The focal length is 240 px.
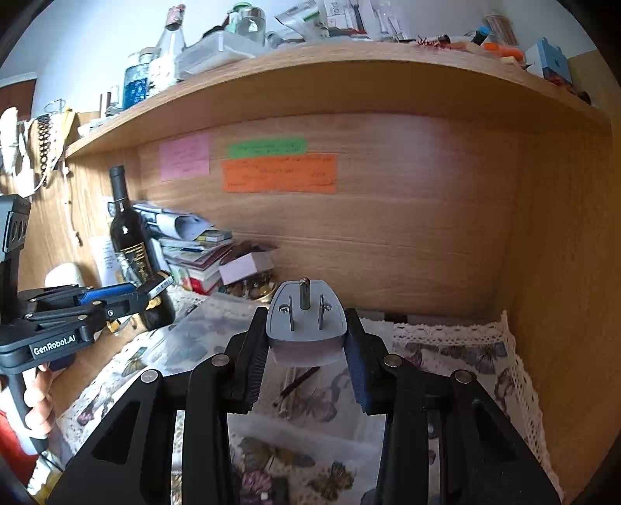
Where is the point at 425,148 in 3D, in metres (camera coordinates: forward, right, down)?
(0.296, 0.179, -0.161)

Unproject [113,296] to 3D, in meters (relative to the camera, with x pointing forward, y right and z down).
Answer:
(0.138, -0.144, 0.030)

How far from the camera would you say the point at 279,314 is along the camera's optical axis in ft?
0.36

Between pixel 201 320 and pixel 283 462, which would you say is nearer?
pixel 283 462

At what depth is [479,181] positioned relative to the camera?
28.4 centimetres

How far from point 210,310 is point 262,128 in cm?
32.0

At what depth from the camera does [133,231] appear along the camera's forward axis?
0.998 feet

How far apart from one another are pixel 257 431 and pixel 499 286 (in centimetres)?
43.3

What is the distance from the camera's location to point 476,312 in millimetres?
363

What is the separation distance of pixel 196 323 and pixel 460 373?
39.0 cm

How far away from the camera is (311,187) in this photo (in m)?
0.38

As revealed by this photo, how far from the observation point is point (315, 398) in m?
0.25

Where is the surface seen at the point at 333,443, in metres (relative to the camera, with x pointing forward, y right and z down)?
(0.194, 0.031, 0.193)

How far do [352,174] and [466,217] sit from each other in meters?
0.20

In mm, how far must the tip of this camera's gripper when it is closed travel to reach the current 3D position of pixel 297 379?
185

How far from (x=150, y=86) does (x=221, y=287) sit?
340 millimetres

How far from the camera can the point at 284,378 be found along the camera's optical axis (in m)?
0.28

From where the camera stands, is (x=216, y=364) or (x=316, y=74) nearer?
(x=216, y=364)

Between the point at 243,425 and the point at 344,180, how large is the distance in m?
0.36

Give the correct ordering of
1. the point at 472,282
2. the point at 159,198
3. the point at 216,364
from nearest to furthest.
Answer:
the point at 216,364
the point at 472,282
the point at 159,198

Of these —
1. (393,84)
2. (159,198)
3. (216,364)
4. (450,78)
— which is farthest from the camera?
(159,198)

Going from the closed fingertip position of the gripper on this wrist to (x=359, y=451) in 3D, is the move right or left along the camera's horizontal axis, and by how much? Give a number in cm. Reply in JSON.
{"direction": "right", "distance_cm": 5.5}

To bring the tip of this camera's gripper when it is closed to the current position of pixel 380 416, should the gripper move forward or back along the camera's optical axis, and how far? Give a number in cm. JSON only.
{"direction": "forward", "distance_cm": 9.0}

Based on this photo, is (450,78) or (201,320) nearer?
(450,78)

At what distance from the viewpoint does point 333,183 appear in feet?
1.19

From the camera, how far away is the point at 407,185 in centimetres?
32.9

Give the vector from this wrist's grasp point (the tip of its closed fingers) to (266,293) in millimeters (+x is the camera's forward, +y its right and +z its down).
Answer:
(266, -64, 22)
